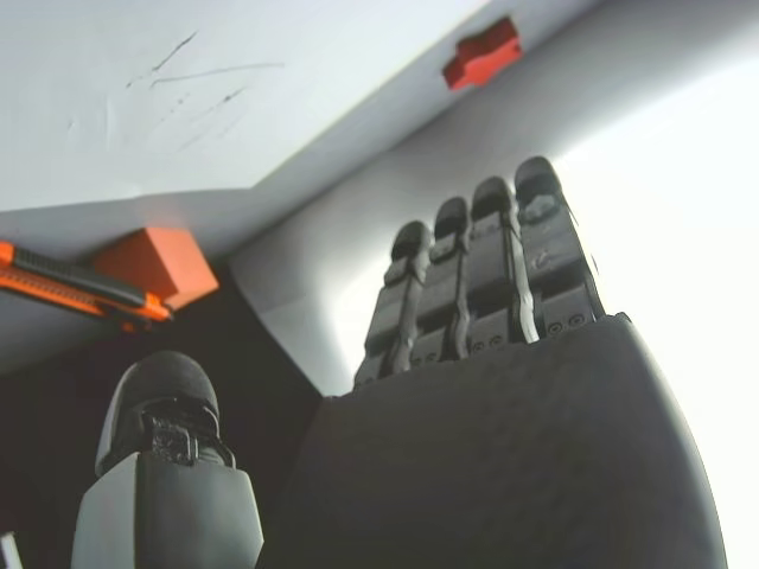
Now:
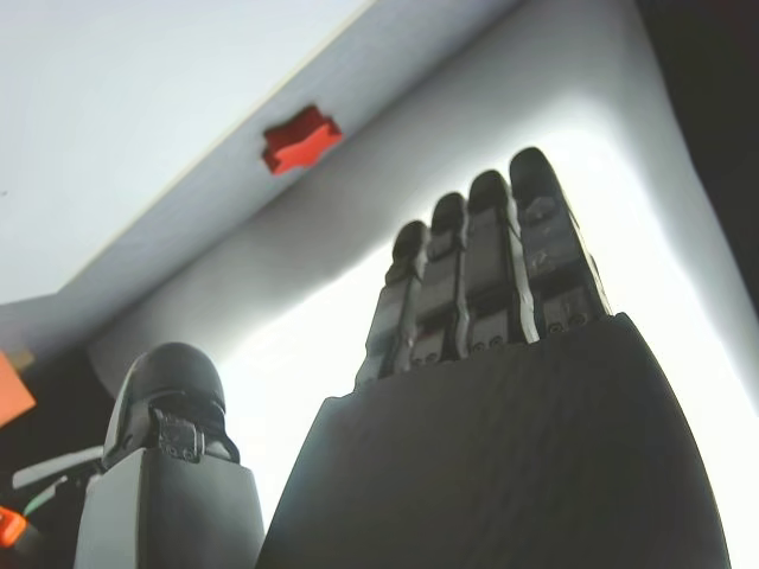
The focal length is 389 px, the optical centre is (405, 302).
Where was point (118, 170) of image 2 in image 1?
[353, 61]
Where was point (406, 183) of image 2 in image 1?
[565, 110]
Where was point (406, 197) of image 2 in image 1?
[563, 125]
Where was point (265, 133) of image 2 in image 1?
[458, 44]
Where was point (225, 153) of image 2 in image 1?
[423, 61]
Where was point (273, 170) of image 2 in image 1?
[451, 85]
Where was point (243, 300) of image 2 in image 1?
[379, 224]
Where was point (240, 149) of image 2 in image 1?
[433, 61]
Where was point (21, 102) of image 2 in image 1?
out of view
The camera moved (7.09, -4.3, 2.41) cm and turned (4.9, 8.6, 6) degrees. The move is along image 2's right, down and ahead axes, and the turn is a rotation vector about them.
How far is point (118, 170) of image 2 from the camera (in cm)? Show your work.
Match in image 1: (353, 61)
Lens distortion: small
With the camera's turn undone = (353, 61) rotated by (-4.9, -8.6, -6) degrees = (273, 107)
Parallax in x = 273 - 118 = 155 px
Pixels from centre = 273 - 405 = -132 px
Depth = (focal length * move right - pixels from centre * move ahead) / parallax = (389 * 7.09 - (-132) * 2.41) / 155 = (2758.01 - (-318.12)) / 155 = 3076.13 / 155 = 19.8 cm
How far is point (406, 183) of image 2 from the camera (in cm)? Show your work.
Match in image 1: (565, 110)
Lens distortion: small
With the camera's turn undone = (565, 110) rotated by (-4.9, -8.6, -6) degrees = (479, 146)
Parallax in x = 479 - 406 = 73 px
Pixels from centre = 479 - 405 = 74 px
Depth = (focal length * move right - pixels from centre * move ahead) / parallax = (389 * 7.09 - 74 * 2.41) / 73 = (2758.01 - 178.34) / 73 = 2579.67 / 73 = 35.3 cm
